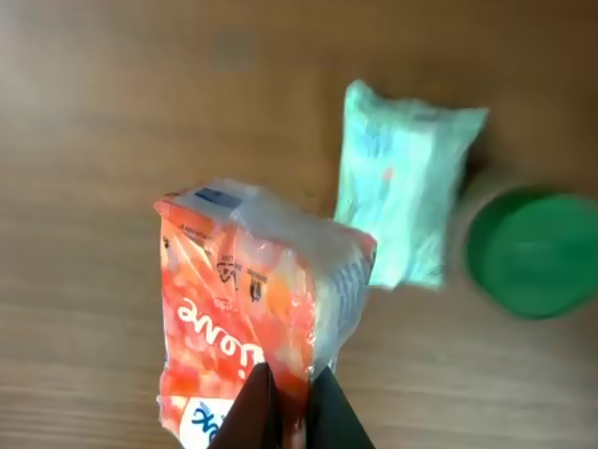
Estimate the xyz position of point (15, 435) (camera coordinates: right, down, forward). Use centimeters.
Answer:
(-22.7, 16.9, 33.9)

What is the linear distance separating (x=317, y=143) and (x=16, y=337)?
0.863ft

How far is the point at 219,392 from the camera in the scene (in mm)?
115

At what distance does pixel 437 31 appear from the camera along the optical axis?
26.7cm

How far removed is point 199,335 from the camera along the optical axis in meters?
0.12

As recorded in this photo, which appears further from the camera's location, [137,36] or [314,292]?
[137,36]

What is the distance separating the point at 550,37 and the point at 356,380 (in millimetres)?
270

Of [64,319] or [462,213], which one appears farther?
[64,319]

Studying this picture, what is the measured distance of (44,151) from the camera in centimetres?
27.9

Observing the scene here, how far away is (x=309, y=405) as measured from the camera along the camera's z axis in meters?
0.08

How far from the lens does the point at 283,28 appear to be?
0.26 m

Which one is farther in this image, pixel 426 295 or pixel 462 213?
pixel 426 295

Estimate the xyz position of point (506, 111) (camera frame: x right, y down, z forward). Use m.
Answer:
(0.135, -0.074, 0.281)

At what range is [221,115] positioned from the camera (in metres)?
0.28

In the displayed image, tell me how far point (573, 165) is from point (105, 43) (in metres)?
0.31

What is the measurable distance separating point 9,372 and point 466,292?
13.72 inches

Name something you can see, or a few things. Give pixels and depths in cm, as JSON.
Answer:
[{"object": "green lid", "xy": [537, 251], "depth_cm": 21.6}, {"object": "orange packet", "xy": [244, 319], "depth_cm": 9.8}]

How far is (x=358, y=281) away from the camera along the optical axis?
3.90 inches
